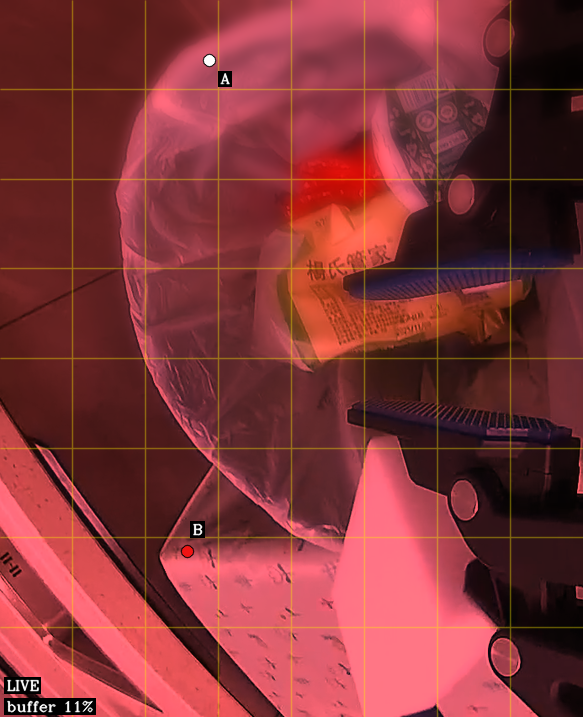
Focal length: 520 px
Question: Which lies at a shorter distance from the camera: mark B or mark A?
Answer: Mark A.

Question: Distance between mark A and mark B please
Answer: Close to 35.5 centimeters.

